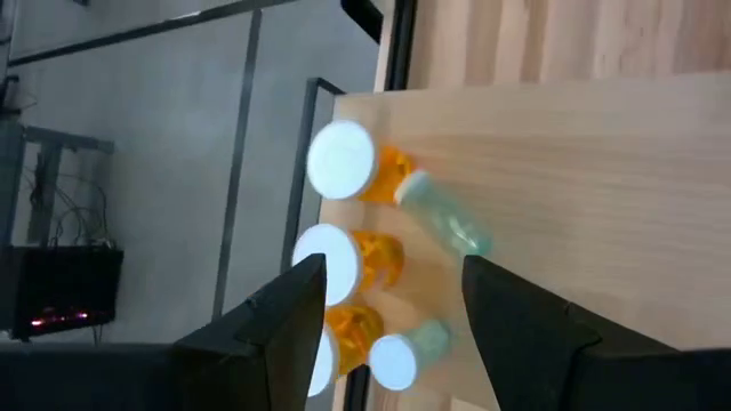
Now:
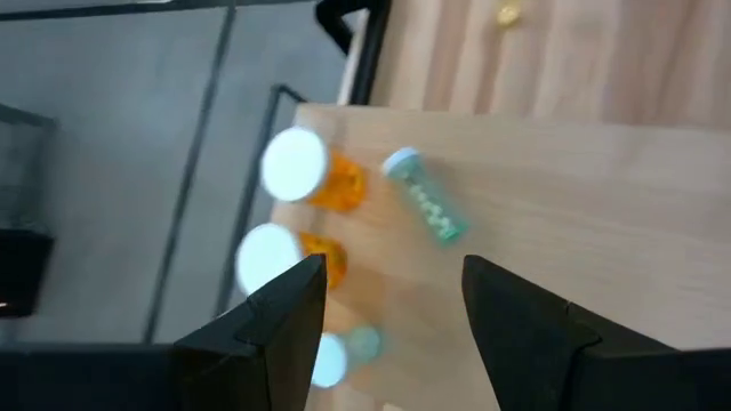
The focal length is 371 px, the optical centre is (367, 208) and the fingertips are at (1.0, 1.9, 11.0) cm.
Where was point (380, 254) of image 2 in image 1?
[439, 245]
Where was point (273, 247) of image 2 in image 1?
[329, 247]
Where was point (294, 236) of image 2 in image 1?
[347, 235]
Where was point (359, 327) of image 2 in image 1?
[424, 323]
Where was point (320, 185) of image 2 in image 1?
[370, 179]
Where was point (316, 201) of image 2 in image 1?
[366, 196]
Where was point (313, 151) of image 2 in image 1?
[359, 144]
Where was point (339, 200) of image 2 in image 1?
[390, 192]
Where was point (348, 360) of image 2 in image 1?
[418, 358]
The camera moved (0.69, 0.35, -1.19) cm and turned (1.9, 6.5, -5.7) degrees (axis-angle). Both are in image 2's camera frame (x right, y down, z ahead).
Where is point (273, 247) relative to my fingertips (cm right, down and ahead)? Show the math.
In image 1: (329, 247)
Lens distortion: small
Corrected for the turn = (329, 247) rotated by (-1.9, -6.5, 5.7) degrees = (281, 254)
Parallax in x = 281 - 273 = 8 px, too small to triangulate
Estimated depth: about 20.8 cm
Right of the camera = (x - centre x) * depth / focal length = (273 - 367) * 20.8 / 371 = -5.3 cm
Down from the camera = (y - centre y) * depth / focal length = (247 - 208) * 20.8 / 371 = 2.2 cm
Offset = (right, down, depth) - fingertips = (-5.3, 2.2, 20.8) - (1.0, 1.9, 11.0) = (-6.3, 0.3, 9.8) cm
Is that point where the fingertips would close? no
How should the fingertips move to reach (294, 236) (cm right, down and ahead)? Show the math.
In image 1: (347, 235)
Lens distortion: small
Corrected for the turn = (347, 235) rotated by (-1.9, -6.5, 5.7) degrees = (301, 244)
Parallax in y = 244 - 236 = 8 px, too small to triangulate
Estimated depth: about 20.4 cm
Right of the camera = (x - centre x) * depth / focal length = (294 - 367) * 20.4 / 371 = -4.0 cm
Down from the camera = (y - centre y) * depth / focal length = (236 - 208) * 20.4 / 371 = 1.5 cm
Offset = (right, down, depth) - fingertips = (-4.0, 1.5, 20.4) - (1.0, 1.9, 11.0) = (-5.0, -0.4, 9.4) cm
Is that point where the fingertips would close? no
